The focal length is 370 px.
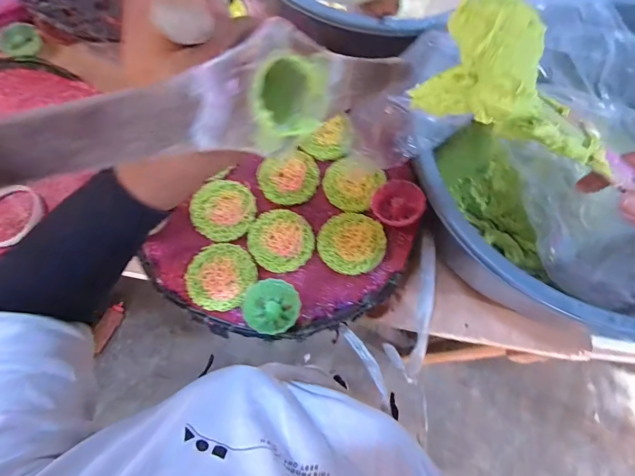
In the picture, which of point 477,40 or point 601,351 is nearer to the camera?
point 477,40

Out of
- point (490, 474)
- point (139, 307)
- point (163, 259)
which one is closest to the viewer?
point (163, 259)

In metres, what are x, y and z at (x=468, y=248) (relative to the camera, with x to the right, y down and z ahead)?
(0.152, 0.010, 0.374)

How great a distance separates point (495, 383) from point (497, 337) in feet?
3.22

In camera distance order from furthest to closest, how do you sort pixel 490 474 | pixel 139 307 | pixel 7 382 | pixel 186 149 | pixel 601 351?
pixel 139 307, pixel 490 474, pixel 601 351, pixel 7 382, pixel 186 149

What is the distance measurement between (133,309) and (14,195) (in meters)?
0.95

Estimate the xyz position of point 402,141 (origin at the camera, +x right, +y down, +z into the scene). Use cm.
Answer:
(8.8, -9.9, 37.9)

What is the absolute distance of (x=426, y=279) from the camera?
0.48 metres

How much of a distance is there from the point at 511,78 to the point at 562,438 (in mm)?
1502

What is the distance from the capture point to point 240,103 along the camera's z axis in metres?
0.18

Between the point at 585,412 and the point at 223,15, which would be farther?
the point at 585,412

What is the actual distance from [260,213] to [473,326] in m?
0.32

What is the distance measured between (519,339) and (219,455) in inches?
15.55

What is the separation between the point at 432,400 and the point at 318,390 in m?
1.02

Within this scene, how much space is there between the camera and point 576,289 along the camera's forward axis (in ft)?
1.52

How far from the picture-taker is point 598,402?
4.186ft

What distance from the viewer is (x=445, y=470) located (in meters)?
1.19

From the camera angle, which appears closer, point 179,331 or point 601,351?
point 601,351

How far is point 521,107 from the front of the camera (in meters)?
0.20

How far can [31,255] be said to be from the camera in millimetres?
294

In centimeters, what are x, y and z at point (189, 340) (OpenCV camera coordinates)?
(-46.2, 37.1, 132.6)

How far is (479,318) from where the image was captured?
0.49m

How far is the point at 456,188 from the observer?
0.53 metres
